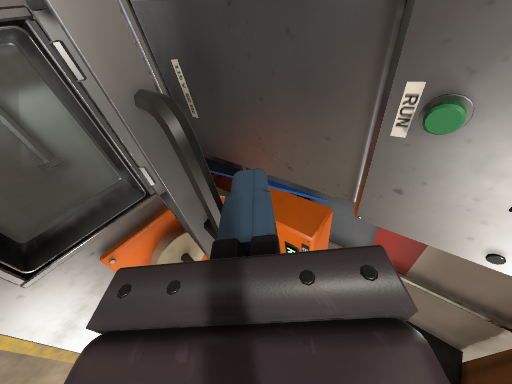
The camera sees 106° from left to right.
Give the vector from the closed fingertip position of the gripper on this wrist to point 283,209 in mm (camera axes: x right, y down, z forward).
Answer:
(71, 45, 358)

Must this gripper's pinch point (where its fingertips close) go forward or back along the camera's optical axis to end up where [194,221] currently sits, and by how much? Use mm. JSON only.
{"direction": "forward", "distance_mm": 53}

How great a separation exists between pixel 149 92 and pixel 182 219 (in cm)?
23.6

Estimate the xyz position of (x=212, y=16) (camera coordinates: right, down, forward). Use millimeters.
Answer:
(-59, -239, 263)

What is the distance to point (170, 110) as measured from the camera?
93 mm

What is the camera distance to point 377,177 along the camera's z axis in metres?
0.235

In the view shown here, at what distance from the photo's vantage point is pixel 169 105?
94 millimetres

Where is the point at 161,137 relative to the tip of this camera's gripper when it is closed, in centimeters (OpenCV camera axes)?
(-6.4, -3.7, 0.2)

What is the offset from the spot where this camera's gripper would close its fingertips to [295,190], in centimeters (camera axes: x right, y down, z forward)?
(7.7, -0.3, 23.9)

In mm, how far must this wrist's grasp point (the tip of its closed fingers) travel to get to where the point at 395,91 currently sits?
163

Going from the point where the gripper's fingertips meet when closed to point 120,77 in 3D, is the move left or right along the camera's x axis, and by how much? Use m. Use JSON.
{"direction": "left", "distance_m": 0.073}

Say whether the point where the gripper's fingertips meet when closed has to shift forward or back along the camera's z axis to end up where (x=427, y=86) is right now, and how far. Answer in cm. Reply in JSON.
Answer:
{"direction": "forward", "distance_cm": 2.9}

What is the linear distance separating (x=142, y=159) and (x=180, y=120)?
0.895 ft

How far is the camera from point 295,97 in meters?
0.259

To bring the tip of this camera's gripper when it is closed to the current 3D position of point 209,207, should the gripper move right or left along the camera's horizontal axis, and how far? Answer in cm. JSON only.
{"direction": "left", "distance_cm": 3.0}

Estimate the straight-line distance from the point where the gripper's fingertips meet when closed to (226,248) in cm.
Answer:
6.0

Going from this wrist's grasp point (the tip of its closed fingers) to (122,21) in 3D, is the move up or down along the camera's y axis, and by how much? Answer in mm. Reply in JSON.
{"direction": "up", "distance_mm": 86}

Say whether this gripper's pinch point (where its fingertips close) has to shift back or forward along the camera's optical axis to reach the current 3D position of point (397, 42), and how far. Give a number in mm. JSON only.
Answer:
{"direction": "forward", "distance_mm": 28}

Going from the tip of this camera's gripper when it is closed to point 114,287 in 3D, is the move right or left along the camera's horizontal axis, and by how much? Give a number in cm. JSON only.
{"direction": "left", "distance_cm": 4.8}

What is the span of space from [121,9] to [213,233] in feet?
0.518
